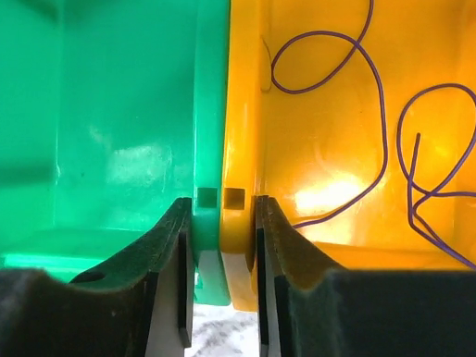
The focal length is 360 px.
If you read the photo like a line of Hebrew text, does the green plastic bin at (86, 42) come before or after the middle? After.
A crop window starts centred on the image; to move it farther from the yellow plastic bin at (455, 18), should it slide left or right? Left.
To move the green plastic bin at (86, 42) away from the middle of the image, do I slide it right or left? Left.
